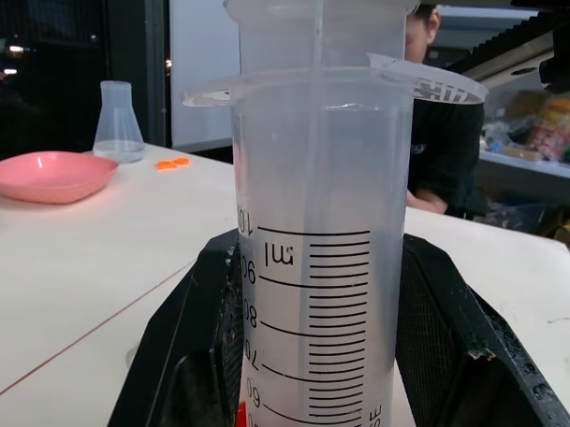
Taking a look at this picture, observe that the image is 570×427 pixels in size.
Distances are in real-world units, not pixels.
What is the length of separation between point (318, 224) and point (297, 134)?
18 millimetres

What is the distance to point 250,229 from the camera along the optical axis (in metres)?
0.08

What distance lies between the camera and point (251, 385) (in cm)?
8.8

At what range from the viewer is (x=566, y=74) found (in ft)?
0.27

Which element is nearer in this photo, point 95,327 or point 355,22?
point 355,22

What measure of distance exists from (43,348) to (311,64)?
0.30 metres

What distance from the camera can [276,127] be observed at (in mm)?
70

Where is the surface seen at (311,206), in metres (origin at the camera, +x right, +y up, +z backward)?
(0.005, 0.001, -0.071)

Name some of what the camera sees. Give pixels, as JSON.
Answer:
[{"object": "clear syringe", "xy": [315, 294]}, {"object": "person", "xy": [437, 125]}]

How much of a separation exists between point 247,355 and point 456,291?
0.162 ft

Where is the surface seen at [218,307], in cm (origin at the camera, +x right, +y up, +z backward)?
(-1.2, -1.7, -6.6)

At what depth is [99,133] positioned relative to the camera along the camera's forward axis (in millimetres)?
675

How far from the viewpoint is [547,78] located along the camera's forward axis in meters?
0.09

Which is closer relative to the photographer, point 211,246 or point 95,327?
point 211,246

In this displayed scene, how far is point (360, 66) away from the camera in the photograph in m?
0.07

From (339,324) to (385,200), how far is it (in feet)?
0.09

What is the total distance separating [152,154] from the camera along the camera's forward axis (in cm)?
76.2
